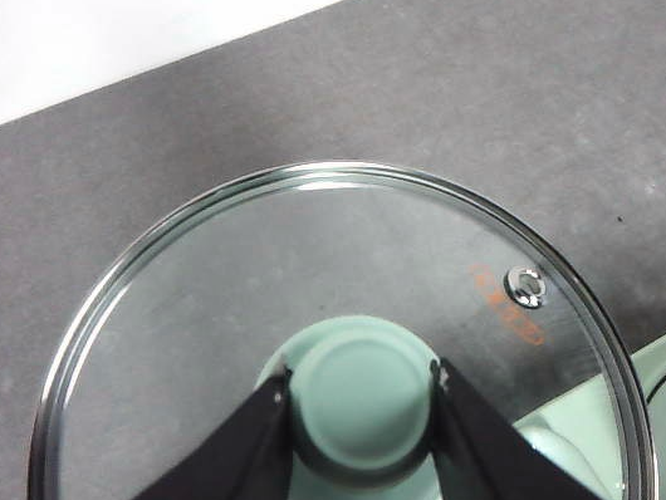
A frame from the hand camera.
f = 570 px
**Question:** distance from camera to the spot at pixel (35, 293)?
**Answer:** I'd say 39.9 centimeters.

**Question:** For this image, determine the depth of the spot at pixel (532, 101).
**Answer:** 46.3 centimeters, roughly.

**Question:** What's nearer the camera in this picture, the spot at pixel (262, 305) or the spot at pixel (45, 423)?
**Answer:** Looks like the spot at pixel (45, 423).

